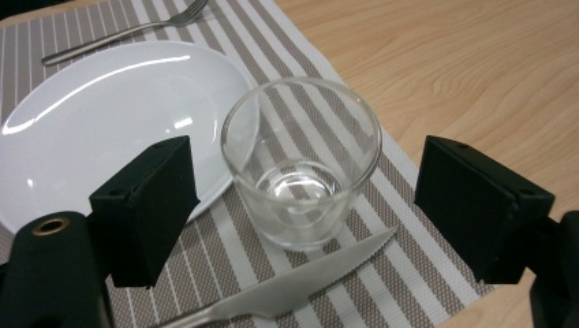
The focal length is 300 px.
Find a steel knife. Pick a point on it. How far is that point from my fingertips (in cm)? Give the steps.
Where the fingertips would meet: at (302, 151), depth ≈ 10.8 cm
Steel knife: at (276, 297), depth ≈ 17.4 cm
Forward = object depth - fingertip depth = 17.4 - 10.8 = 6.6 cm
Right of the fingertips ≈ -1.2 cm
Down from the fingertips ≈ 8.3 cm
Distance = √(forward² + right² + down²) = √(6.6² + (-1.2)² + 8.3²) = 10.7 cm
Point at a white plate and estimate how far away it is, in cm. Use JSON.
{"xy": [149, 92], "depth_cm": 26.7}
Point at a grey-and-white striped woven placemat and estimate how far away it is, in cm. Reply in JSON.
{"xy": [415, 286], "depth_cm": 18.0}
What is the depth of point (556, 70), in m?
0.278
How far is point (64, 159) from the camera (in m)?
0.231
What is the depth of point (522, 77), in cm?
27.4
